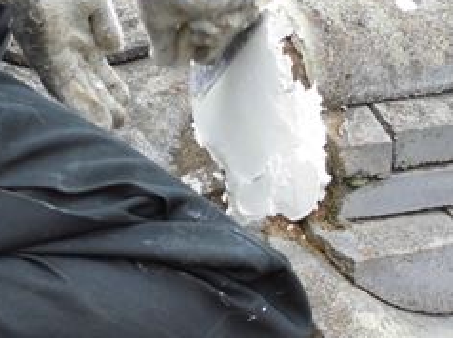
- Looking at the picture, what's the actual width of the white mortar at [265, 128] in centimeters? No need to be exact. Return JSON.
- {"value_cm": 12}
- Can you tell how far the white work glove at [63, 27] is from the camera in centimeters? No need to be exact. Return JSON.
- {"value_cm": 103}
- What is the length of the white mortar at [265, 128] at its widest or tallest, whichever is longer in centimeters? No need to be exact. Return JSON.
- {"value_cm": 20}
